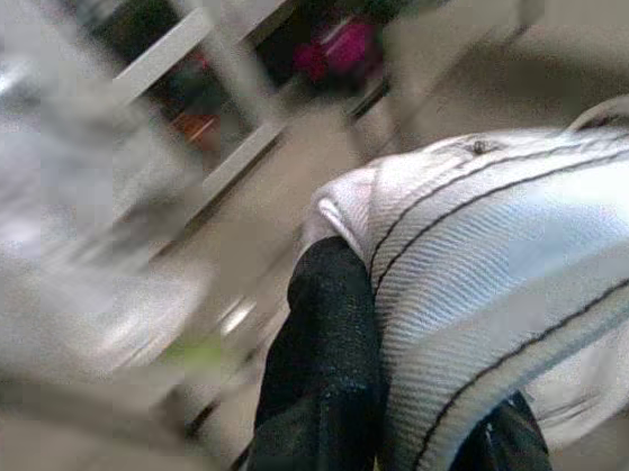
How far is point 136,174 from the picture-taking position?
0.429 metres

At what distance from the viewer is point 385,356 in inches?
2.53

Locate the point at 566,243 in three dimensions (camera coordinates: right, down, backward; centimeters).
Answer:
(3.6, 0.1, -6.3)

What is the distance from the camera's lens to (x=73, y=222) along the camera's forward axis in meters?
0.383

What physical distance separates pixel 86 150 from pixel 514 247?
397 millimetres

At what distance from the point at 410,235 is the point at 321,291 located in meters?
0.017

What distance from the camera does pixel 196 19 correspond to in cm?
103.0

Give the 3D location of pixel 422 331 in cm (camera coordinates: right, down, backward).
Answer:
(1.5, 1.3, -6.2)

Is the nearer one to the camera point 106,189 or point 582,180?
point 582,180

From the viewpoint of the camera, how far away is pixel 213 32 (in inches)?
42.05

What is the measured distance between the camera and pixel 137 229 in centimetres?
44.7

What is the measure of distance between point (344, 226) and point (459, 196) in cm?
2.4

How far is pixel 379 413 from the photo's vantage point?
60 millimetres

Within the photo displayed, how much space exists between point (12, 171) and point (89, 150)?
0.065 meters

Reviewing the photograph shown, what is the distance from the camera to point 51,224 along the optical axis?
0.374 meters

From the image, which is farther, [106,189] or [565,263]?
[106,189]

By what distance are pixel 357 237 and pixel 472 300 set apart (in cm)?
2.8

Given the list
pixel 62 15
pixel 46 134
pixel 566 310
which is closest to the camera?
pixel 566 310

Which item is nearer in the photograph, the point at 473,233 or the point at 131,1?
the point at 473,233

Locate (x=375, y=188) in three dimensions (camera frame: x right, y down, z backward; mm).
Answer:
(12, -9, -90)

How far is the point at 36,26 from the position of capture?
0.878 metres

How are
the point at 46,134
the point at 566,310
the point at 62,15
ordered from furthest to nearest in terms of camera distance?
the point at 62,15 → the point at 46,134 → the point at 566,310

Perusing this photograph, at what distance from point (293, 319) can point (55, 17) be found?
3.447ft
